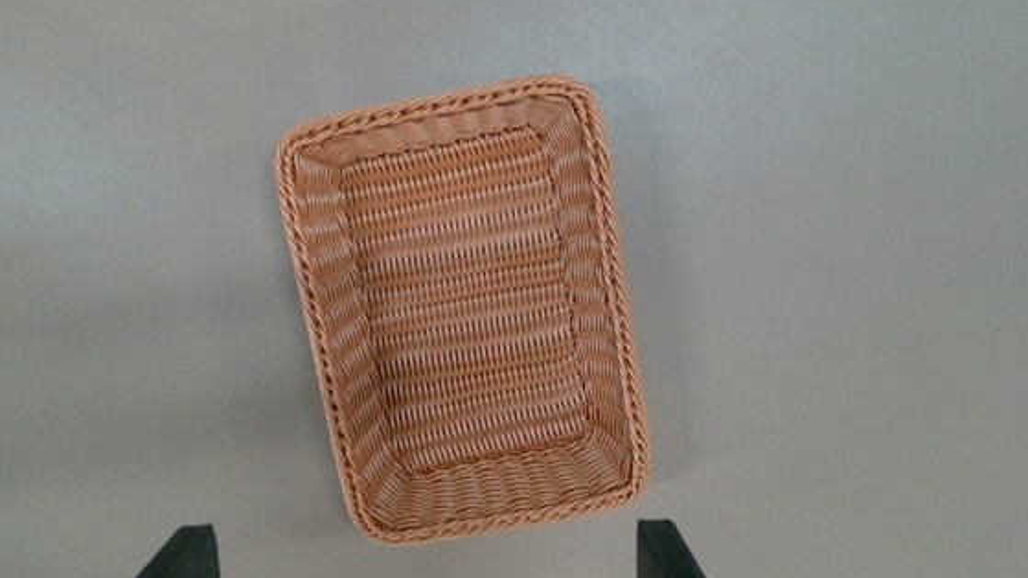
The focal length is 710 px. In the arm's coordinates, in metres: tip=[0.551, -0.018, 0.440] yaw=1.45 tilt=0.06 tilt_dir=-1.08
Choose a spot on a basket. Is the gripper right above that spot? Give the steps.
Basket: at (460, 310)
Where the gripper would land: (481, 269)
Error right in the image ≈ -0.017 m
Error up in the image ≈ -0.034 m
Image right, in the arm's axes = (cos(yaw), sin(yaw)) = (cos(1.45), sin(1.45)) = (0.121, 0.993)
Image up, in the arm's axes = (-sin(yaw), cos(yaw)) = (-0.993, 0.121)
Move = error right * image right + error up * image up = -0.017 * (0.121, 0.993) + (-0.034) * (-0.993, 0.121) = (0.032, -0.021) m
Goal = tip + move = (0.551, -0.018) + (0.032, -0.021) = (0.583, -0.039) m
Length of the move = sqrt(0.032^2 + (-0.021)^2) = 0.038 m
Lined up (within 0.02 m)? 0.038 >= 0.02, so no
